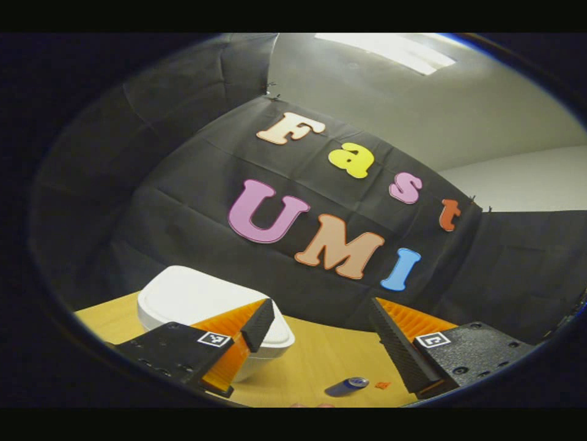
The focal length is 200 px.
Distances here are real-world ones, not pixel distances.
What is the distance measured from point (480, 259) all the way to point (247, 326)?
99.8cm

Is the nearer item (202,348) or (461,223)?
(202,348)

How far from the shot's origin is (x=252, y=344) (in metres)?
0.089

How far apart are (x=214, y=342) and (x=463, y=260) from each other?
3.317 feet

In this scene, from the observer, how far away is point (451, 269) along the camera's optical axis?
635mm

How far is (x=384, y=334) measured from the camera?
8.5cm

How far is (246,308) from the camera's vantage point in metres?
0.118

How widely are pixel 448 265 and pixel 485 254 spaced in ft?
0.693

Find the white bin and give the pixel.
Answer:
(203, 306)

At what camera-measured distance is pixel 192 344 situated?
0.196ft

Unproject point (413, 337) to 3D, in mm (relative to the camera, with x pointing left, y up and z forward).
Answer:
(-54, -65, 62)

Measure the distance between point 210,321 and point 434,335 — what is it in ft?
0.391

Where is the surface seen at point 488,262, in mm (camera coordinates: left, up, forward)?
(-865, -220, 512)

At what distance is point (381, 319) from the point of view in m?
0.095

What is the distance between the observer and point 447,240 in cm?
64.4

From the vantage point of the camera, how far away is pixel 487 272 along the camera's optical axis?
0.500 metres
